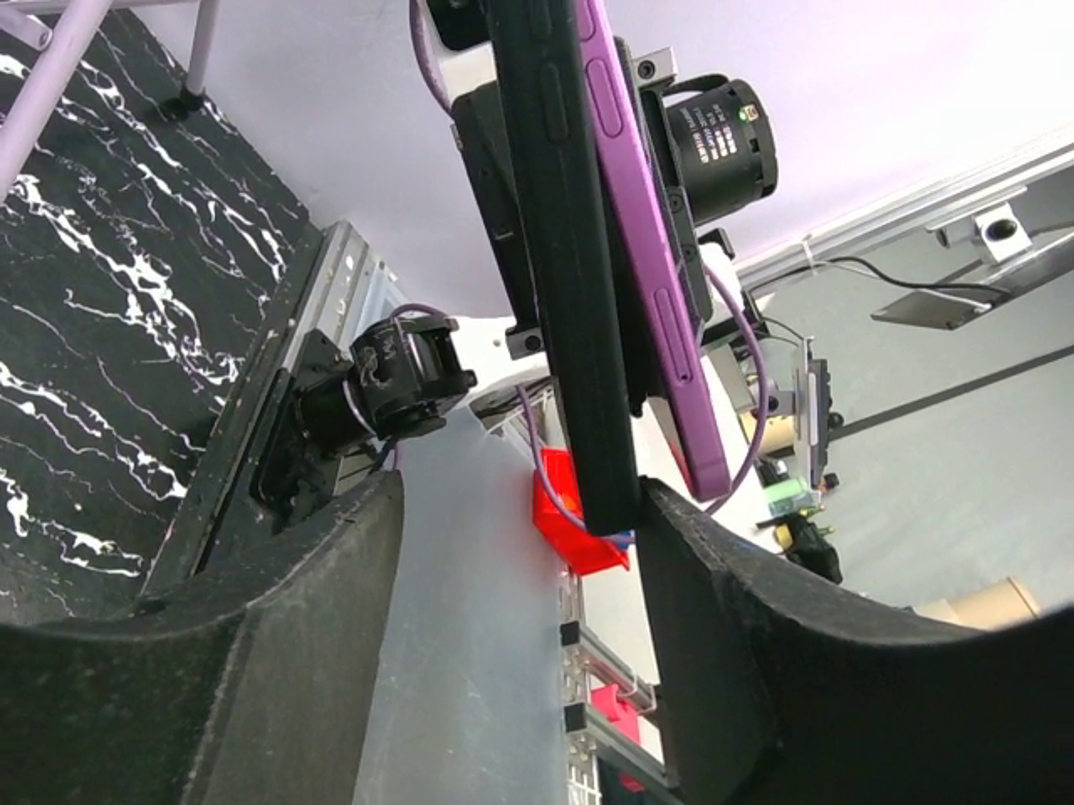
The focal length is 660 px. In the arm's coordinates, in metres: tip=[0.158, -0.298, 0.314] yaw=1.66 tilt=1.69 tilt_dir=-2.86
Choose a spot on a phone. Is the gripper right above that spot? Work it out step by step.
Phone: at (628, 171)
Going straight down, the gripper lands at: (516, 488)
Offset right in the picture ≈ -0.049 m, after correcting for the viewing angle (in raw pixels, the point is right of the landing spot)
Offset up in the picture ≈ 0.006 m
Picture right, in the arm's axes = (cos(yaw), sin(yaw)) = (cos(1.66), sin(1.66)) = (-0.089, 0.996)
Picture up, in the arm's axes = (-sin(yaw), cos(yaw)) = (-0.996, -0.089)
Move = offset right * picture right + offset up * picture up = -0.049 * (-0.089, 0.996) + 0.006 * (-0.996, -0.089) = (-0.002, -0.049) m
Target = tip + move = (0.158, -0.298) + (-0.002, -0.049) = (0.156, -0.347) m
Length of the move = sqrt((-0.002)^2 + (-0.049)^2) = 0.049 m
Lined up (within 0.02 m)? 0.049 >= 0.02, so no
